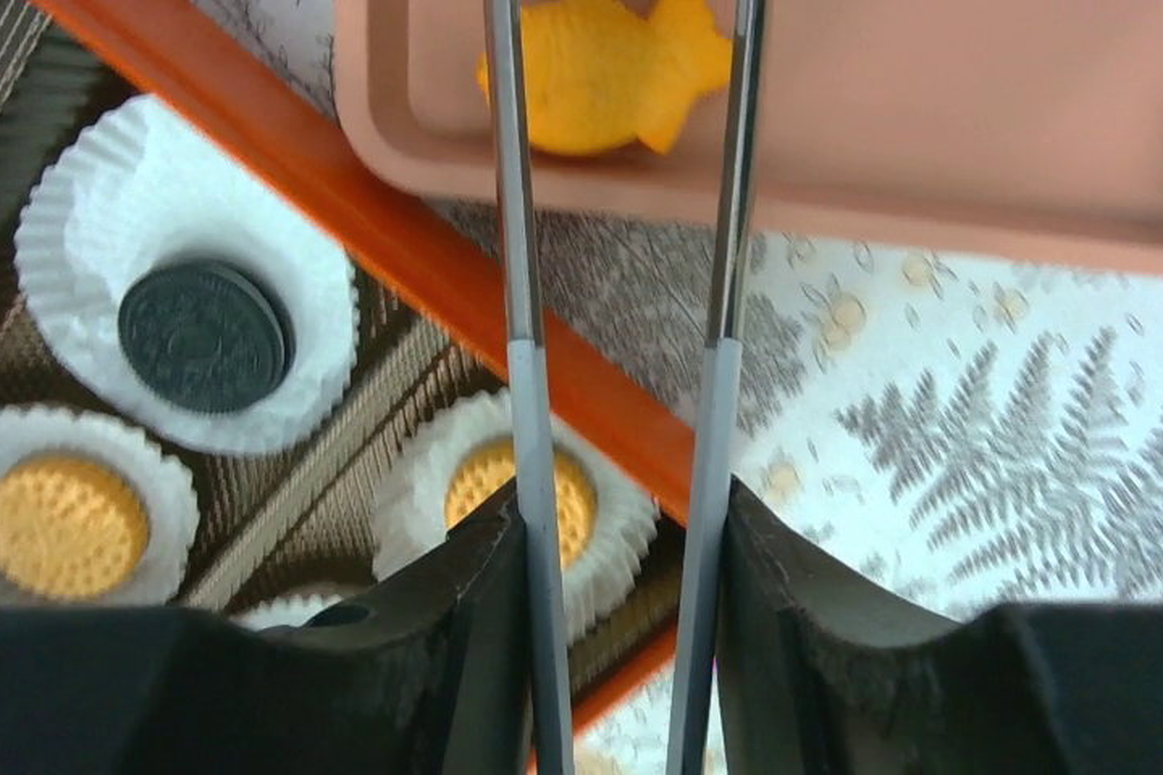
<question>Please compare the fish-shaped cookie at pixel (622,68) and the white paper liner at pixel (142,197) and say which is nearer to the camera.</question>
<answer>the fish-shaped cookie</answer>
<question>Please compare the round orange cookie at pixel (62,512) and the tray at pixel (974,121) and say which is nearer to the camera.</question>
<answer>the tray</answer>
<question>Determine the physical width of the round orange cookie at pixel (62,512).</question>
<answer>0.048 m</answer>
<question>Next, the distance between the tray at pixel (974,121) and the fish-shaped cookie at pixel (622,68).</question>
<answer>0.093 m</answer>
